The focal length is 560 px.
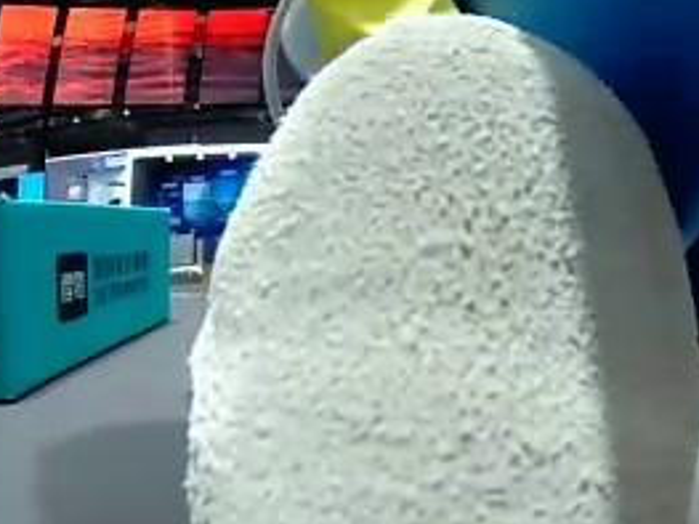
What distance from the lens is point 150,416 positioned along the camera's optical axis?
32.9 cm

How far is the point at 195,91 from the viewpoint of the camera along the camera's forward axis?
5310mm

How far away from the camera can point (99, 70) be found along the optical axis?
513.8cm

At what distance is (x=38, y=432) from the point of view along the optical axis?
0.958 ft

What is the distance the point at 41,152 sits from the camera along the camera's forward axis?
505.0cm

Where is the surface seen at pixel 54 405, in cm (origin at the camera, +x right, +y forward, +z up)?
(-20.8, 34.4, -8.5)

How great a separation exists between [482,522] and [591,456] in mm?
11

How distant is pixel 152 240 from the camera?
0.638 metres

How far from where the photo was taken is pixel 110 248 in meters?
0.519

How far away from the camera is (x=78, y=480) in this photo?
231 millimetres

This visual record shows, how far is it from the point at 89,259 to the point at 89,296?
0.033 m

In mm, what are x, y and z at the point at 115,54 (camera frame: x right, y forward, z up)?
(-2416, 5156, 2209)

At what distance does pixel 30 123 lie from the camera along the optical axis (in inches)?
197.67

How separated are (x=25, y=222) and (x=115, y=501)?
0.246 m

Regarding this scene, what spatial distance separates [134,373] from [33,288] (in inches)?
4.44

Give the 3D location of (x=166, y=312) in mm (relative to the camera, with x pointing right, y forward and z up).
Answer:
(-232, 684, -54)

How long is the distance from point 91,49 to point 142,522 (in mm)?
6062
